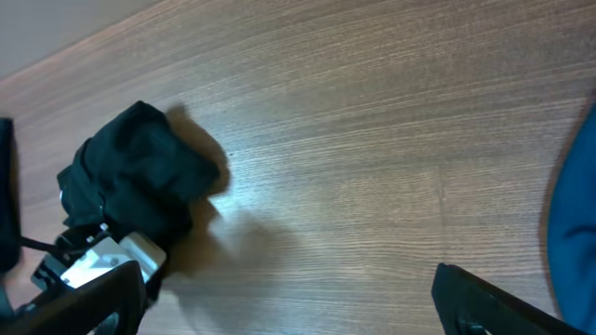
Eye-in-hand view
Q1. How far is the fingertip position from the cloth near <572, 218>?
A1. About 255 mm.

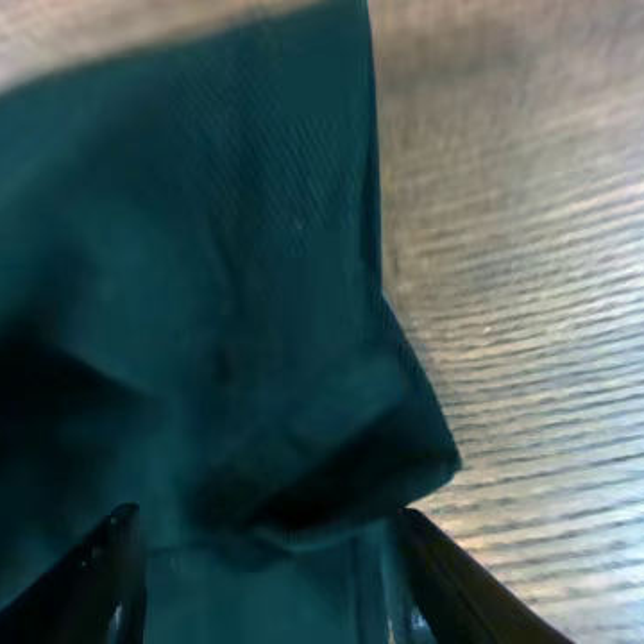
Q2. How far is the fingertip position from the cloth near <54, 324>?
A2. About 66 mm.

